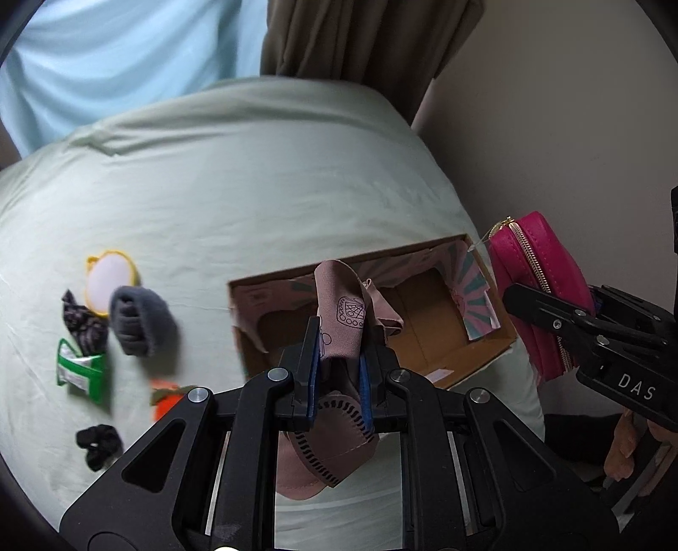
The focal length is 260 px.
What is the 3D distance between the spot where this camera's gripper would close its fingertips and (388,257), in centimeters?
20.5

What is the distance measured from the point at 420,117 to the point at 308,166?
0.513m

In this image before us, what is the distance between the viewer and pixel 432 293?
40.4 cm

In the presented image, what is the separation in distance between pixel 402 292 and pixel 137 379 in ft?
1.403

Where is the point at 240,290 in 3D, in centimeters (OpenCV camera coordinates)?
(-10.2, 2.9, 26.1)

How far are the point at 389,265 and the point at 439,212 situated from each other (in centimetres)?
25.4

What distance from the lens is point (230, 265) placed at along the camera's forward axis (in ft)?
1.267

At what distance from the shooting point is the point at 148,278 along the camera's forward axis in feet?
1.102

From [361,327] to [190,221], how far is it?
1.378 feet

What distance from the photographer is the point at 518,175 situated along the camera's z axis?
0.483 m

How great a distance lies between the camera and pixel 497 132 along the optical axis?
0.503 metres

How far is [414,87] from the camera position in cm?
64.8

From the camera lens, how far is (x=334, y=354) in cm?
9.4

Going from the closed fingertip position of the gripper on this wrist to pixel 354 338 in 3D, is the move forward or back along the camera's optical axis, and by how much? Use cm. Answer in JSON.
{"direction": "back", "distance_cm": 3.3}

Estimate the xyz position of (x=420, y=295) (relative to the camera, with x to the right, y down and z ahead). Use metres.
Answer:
(0.137, 0.050, 0.403)

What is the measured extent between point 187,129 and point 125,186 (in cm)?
19.7

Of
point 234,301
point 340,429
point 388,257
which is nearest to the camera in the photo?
point 340,429

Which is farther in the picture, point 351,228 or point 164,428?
point 351,228

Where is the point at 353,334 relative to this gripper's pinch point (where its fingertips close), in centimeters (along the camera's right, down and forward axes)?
(0.7, -0.8, -3.2)

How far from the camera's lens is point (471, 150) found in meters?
0.596

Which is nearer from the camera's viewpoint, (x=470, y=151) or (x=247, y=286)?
(x=247, y=286)

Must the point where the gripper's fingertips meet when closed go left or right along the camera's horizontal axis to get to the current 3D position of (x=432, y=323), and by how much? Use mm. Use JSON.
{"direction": "right", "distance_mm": 155}

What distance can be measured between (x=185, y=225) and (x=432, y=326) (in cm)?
45.1

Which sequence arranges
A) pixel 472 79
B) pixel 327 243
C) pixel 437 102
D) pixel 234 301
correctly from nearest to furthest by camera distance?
pixel 234 301 < pixel 327 243 < pixel 472 79 < pixel 437 102

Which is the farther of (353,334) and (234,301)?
(234,301)

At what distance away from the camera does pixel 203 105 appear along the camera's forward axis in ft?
1.548

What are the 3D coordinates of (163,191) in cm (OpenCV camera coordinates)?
(-34.4, -14.4, 42.1)
